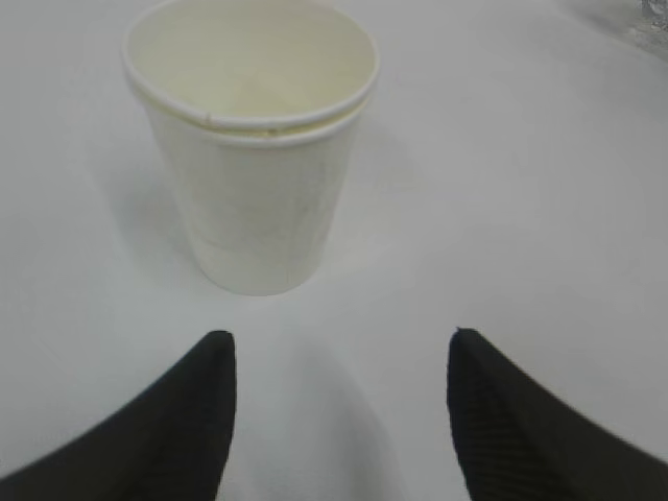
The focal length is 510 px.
1. How much distance lies between point (300, 149) and the cup located at (252, 157), point to point? (Unit: centimeters)
1.3 cm
2. Depth estimate for point (410, 263), please. (Unit: centimeters)
20.7 cm
3. Of the cup located at (252, 157) and point (257, 443), which has the smaller depth?
the cup located at (252, 157)
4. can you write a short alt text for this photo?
off-white cup with a double rim on a pale surface, with dark gripper fingers in the foreground.
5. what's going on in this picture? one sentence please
a plain off-white cup, which looks like two nested together, stands on a pale tabletop in front of two dark gripper fingers, with a bit of something shiny in the top right corner.
